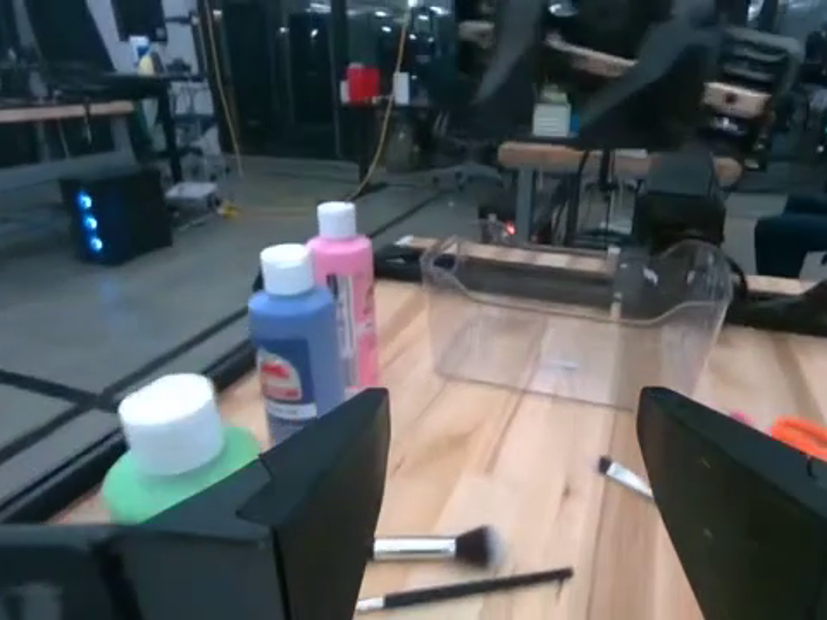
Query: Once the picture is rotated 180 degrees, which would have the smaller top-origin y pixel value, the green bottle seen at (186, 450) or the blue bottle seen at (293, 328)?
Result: the green bottle
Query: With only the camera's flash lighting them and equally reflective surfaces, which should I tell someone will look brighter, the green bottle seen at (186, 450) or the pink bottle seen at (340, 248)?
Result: the green bottle
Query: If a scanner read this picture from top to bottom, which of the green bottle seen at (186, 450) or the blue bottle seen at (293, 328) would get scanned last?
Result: the green bottle
